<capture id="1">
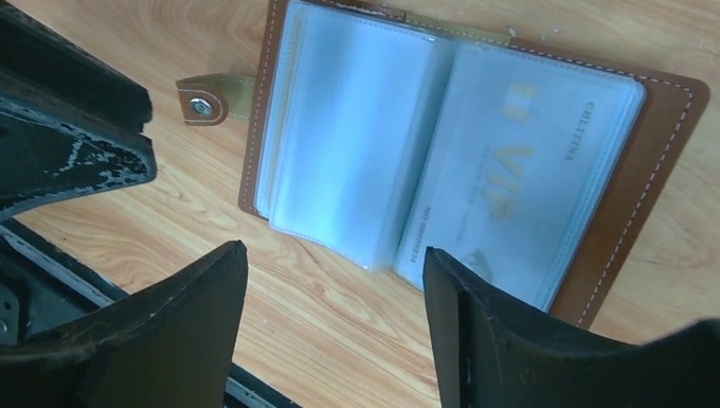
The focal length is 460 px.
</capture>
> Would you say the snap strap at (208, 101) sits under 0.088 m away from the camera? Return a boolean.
False
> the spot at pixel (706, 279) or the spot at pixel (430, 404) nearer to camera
I'd say the spot at pixel (706, 279).
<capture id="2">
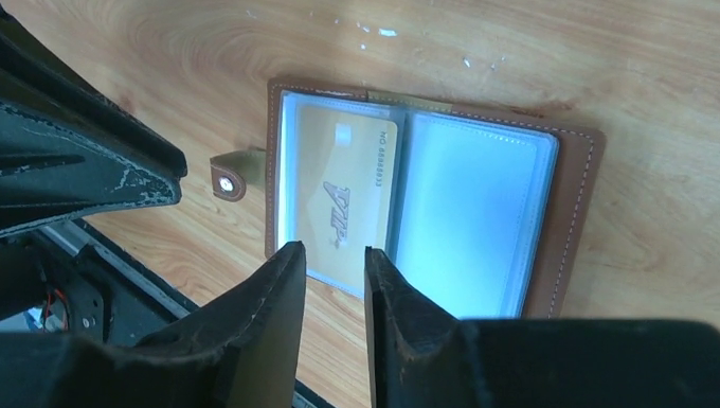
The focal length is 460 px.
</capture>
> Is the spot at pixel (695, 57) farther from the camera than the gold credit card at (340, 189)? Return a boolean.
False
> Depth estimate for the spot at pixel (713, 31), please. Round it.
Estimated at 0.14 m.
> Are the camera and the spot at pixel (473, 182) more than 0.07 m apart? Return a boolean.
True
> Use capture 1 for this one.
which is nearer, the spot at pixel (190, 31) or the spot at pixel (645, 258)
The spot at pixel (645, 258), it seems.
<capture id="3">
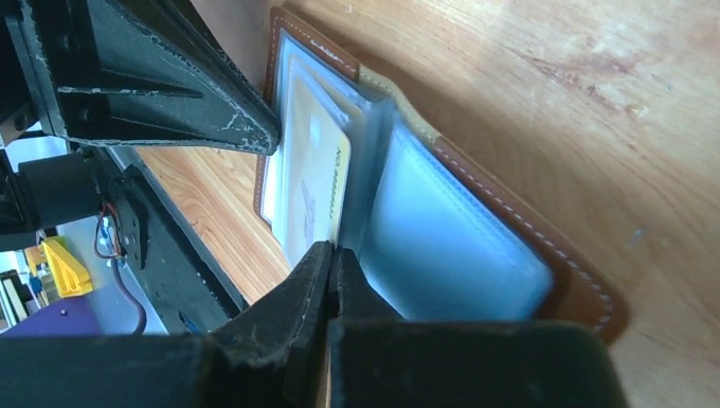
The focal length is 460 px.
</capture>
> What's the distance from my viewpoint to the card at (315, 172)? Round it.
Around 0.16 m.
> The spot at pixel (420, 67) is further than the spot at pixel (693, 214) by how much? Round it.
It's 0.04 m deeper.
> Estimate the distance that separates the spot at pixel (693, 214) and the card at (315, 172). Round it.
Just about 0.11 m.
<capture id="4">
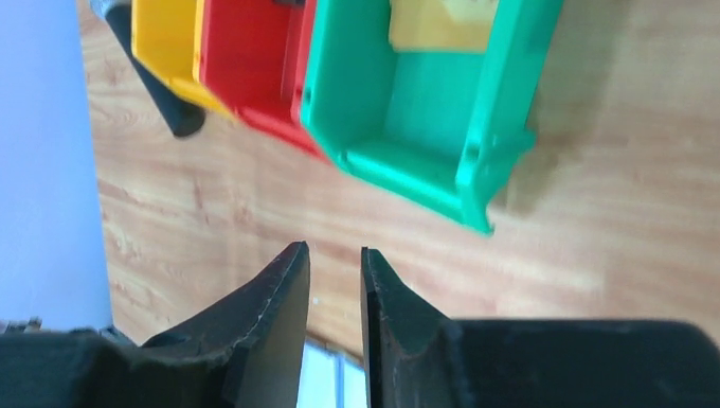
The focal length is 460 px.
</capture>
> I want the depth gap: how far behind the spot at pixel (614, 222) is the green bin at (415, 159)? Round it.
0.05 m.
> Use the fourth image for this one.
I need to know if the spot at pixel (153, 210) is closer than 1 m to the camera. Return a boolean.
True
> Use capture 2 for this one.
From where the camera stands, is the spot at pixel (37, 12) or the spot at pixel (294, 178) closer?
That would be the spot at pixel (294, 178).
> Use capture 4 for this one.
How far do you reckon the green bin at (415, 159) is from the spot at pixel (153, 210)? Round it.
Approximately 0.45 m.
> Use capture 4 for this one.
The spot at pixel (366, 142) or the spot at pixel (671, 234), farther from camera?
The more distant is the spot at pixel (366, 142).
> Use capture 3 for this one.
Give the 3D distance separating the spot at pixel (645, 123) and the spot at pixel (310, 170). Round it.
That's roughly 0.10 m.
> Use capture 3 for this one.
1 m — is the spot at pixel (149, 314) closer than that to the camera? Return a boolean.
True
